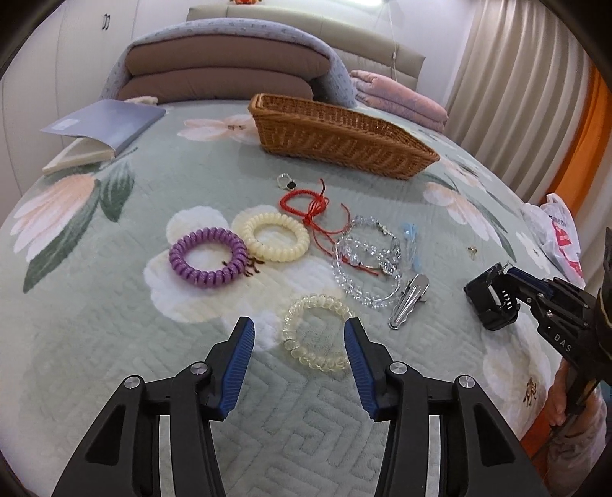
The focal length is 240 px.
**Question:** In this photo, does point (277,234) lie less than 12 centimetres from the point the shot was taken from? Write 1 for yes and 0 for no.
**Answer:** 0

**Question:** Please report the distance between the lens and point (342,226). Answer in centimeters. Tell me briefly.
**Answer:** 21.8 centimetres or so.

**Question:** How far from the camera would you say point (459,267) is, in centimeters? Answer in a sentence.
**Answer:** I'd estimate 21.9 centimetres.

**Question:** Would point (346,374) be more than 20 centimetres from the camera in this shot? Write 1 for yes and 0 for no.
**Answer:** 0

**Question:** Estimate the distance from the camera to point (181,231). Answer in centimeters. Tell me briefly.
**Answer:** About 17.2 centimetres.

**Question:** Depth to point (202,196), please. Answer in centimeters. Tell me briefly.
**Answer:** Maybe 20.8 centimetres.

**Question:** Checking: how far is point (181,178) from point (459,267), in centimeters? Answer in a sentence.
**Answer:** They're about 32.2 centimetres apart.

